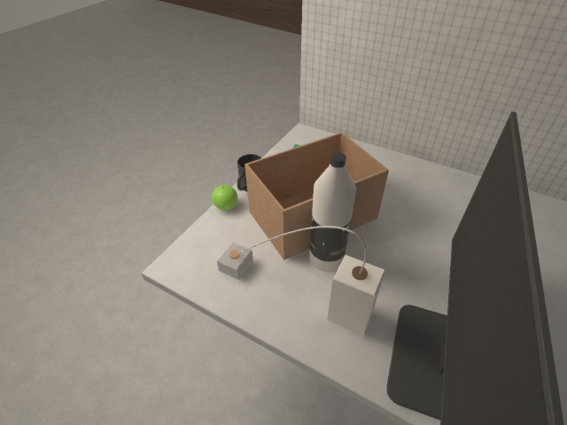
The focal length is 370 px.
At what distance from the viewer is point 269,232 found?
0.956 meters

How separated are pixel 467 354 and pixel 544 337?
0.733 feet

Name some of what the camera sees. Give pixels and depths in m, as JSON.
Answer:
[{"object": "bottle", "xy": [331, 212], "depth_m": 0.767}, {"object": "monitor", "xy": [485, 315], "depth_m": 0.510}]

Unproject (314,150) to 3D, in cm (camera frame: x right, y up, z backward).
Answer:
(8.4, 17.3, -102.6)

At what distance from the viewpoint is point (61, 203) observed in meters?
2.101

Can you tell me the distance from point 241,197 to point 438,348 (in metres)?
0.647

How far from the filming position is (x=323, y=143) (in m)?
1.030

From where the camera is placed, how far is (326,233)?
812 millimetres

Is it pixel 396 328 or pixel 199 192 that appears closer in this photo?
pixel 396 328

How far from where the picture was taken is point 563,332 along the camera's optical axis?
0.788 m

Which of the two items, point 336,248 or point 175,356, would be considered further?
point 175,356

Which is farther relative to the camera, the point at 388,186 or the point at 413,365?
the point at 388,186

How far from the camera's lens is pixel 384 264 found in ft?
3.024

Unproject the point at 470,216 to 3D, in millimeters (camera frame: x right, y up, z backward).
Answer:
(373, -8, -739)

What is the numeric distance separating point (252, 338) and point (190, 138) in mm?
2014

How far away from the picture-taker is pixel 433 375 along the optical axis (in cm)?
71.5

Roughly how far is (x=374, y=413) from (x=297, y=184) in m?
0.863

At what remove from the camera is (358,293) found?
697 mm
